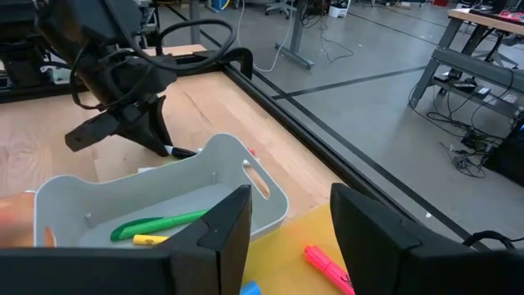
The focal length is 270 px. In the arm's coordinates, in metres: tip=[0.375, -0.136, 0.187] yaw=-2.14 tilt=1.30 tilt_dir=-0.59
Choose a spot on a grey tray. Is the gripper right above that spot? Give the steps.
Grey tray: pixel (188, 184)
Going straight down, the gripper lands: below the picture
Error right in the picture ≈ -0.092 m
Error up in the picture ≈ 0.163 m
Picture right, in the arm's axes = (cos(yaw), sin(yaw)) = (cos(-2.14), sin(-2.14)) = (-0.539, -0.842)
Picture up, in the arm's axes = (-sin(yaw), cos(yaw)) = (0.842, -0.539)
Move = error right · picture right + error up · picture up = -0.092 · (-0.539, -0.842) + 0.163 · (0.842, -0.539) = (0.187, -0.010) m
Target = tip + move = (0.375, -0.136) + (0.187, -0.010) = (0.562, -0.146) m
Length of the move = √(0.187² + (-0.010)²) = 0.187 m
Lined up (within 0.02 m)? 0.187 ≥ 0.02, so no
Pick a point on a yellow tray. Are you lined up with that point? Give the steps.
Yellow tray: pixel (286, 245)
Going straight down, the gripper lands: below the picture
Error right in the picture ≈ 0.023 m
Error up in the picture ≈ 0.077 m
Picture right, in the arm's axes = (cos(yaw), sin(yaw)) = (cos(-2.14), sin(-2.14)) = (-0.539, -0.842)
Picture up, in the arm's axes = (-sin(yaw), cos(yaw)) = (0.842, -0.539)
Move = error right · picture right + error up · picture up = 0.023 · (-0.539, -0.842) + 0.077 · (0.842, -0.539) = (0.052, -0.061) m
Target = tip + move = (0.375, -0.136) + (0.052, -0.061) = (0.427, -0.197) m
Length of the move = √(0.052² + (-0.061)²) = 0.080 m
Lined up (within 0.02 m)? 0.080 ≥ 0.02, so no
